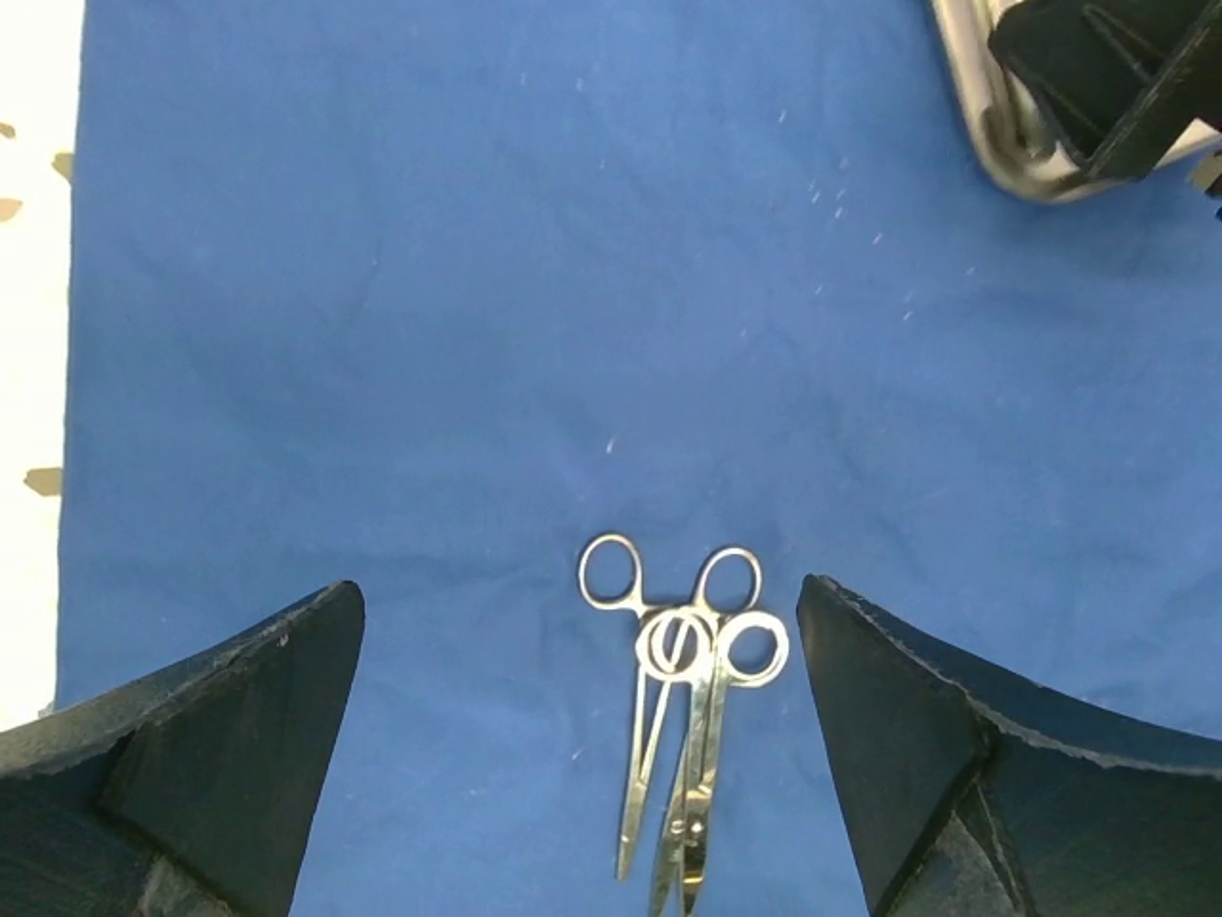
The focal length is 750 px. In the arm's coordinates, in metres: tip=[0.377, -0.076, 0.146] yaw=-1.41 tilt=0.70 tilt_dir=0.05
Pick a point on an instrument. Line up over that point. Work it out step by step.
Instrument: pixel (684, 640)
Going straight down, the gripper lands at: (564, 480)
Offset right in the picture ~ 0.045 m
Offset up in the picture ~ -0.062 m
Picture right, in the arm's axes = (cos(yaw), sin(yaw)) = (cos(-1.41), sin(-1.41)) = (0.160, -0.987)
Picture up, in the arm's axes = (-sin(yaw), cos(yaw)) = (0.987, 0.160)
Move = offset right * picture right + offset up * picture up = 0.045 * (0.160, -0.987) + (-0.062) * (0.987, 0.160) = (-0.054, -0.054) m
Goal = tip + move = (0.377, -0.076) + (-0.054, -0.054) = (0.323, -0.130) m
Distance to move = sqrt((-0.054)**2 + (-0.054)**2) = 0.076 m
Lined up to begin with (within 0.02 m)? 0.076 >= 0.02, so no
